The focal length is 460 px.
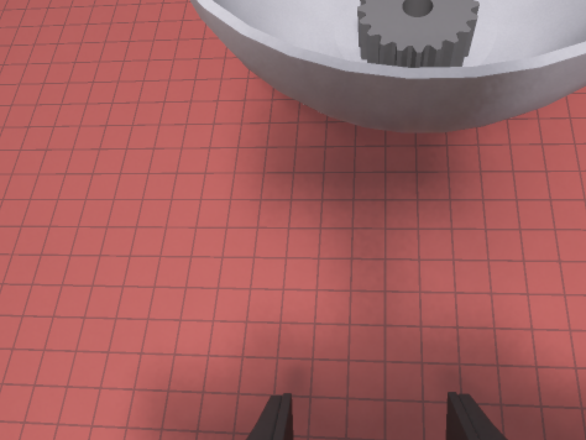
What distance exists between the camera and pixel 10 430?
14.7 cm

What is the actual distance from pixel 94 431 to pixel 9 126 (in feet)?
0.430

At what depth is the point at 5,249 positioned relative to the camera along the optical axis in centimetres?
17.6

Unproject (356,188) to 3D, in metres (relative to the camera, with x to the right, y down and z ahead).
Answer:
(0.023, -0.011, 0.164)

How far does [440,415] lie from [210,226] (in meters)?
0.098

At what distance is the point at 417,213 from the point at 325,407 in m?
0.070

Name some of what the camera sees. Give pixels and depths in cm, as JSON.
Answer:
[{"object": "bowl", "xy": [509, 25], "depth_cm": 17.8}, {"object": "gear", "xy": [417, 35], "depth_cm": 16.2}]

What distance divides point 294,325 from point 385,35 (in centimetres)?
10.5

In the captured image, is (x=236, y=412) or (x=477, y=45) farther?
(x=477, y=45)

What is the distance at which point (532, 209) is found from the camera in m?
0.150

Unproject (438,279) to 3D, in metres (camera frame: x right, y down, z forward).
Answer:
(0.047, 0.019, 0.145)

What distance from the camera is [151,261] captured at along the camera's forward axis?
0.165 metres

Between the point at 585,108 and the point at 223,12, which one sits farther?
the point at 585,108

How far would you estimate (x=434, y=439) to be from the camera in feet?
0.412

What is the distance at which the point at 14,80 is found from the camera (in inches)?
8.39

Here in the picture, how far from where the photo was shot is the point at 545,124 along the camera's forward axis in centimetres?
16.3

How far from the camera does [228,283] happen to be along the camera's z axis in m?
0.156

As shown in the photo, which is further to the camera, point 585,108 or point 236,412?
point 585,108
